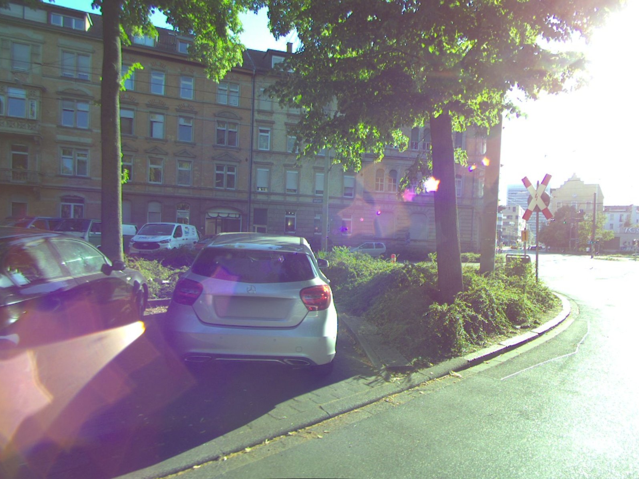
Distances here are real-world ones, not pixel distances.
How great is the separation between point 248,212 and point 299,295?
3229 centimetres

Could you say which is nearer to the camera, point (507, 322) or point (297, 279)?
point (297, 279)

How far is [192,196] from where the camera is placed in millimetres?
33400

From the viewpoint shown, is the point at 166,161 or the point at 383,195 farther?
the point at 383,195

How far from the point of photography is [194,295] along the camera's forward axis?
12.1 feet

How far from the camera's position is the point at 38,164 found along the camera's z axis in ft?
94.8

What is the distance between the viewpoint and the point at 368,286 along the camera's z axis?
22.7 ft

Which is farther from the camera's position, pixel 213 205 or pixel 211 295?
pixel 213 205

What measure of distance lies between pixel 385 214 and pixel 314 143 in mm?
33902

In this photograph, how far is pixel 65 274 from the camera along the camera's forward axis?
11.9 feet

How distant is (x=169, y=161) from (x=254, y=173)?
729cm

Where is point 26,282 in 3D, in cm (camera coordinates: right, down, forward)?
(-233, 32, 307)

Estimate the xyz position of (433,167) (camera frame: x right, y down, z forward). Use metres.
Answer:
(1.86, -1.14, 6.50)

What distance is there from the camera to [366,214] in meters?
38.5

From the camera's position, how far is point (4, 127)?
2732cm

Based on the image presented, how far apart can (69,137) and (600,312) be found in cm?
3403

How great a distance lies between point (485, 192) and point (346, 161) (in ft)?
12.7

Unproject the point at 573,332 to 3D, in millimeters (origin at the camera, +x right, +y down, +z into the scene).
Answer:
(4356, 1534, 6851)

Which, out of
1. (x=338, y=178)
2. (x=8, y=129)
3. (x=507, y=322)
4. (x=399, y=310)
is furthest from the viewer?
(x=338, y=178)

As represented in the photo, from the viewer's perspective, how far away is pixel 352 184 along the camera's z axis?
38.2 metres

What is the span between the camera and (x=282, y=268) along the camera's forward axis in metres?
4.04

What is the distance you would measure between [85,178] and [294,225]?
17515mm

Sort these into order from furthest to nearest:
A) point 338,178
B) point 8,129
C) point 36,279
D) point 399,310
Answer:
1. point 338,178
2. point 8,129
3. point 399,310
4. point 36,279
